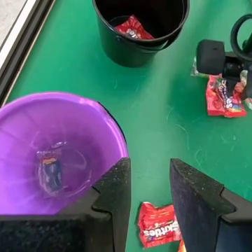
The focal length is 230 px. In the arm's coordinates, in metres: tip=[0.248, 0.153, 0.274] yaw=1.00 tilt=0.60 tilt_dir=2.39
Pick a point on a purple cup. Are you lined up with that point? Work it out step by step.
Purple cup: pixel (10, 140)
Where the gripper would land, going straight down: (117, 179)
Offset right in the picture ~ -0.140 m
Offset up in the picture ~ 0.047 m
Picture right, in the arm's axes = (cos(yaw), sin(yaw)) = (cos(1.00), sin(1.00)) = (0.540, 0.841)
Picture up, in the arm's axes = (-sin(yaw), cos(yaw)) = (-0.841, 0.540)
Move = offset right * picture right + offset up * picture up = -0.140 * (0.540, 0.841) + 0.047 * (-0.841, 0.540) = (-0.115, -0.092) m
Target = tip + move = (0.248, 0.153) + (-0.115, -0.092) = (0.133, 0.061) m
Distance to move = sqrt((-0.115)**2 + (-0.092)**2) = 0.147 m
Lined up (within 0.02 m)? 0.147 >= 0.02, so no
